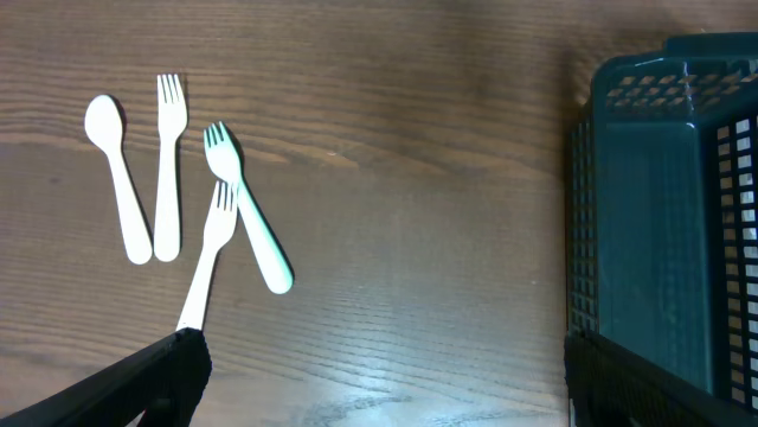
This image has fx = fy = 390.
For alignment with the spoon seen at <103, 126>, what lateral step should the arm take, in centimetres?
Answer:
Left 25.4 cm
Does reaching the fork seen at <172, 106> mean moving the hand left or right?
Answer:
Left
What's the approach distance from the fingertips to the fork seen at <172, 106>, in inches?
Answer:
11.1 in
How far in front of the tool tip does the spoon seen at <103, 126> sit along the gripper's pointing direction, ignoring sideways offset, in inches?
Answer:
10.9 in
